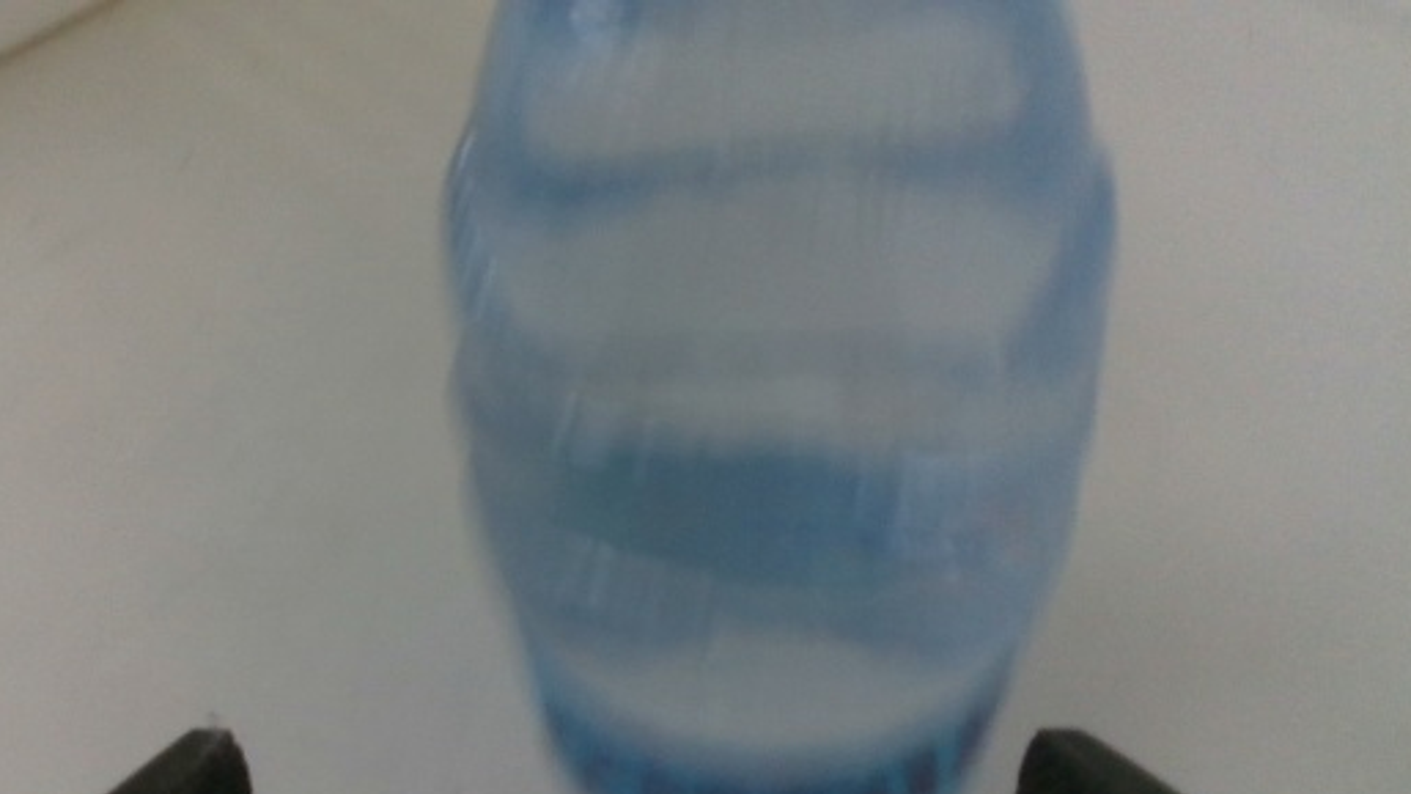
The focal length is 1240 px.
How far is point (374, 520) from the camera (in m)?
0.23
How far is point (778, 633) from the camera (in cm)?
20.7
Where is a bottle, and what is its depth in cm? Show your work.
Position in the image: (786, 413)
Endpoints: (465, 449), (1085, 449)
Apparent size = 1085 - 465 = 620 px
Physical size ~ 11.3 cm
Distance = focal length * physical size / apparent size = 1240 * 11.3 / 620 = 22.6 cm
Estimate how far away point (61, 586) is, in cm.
22.6
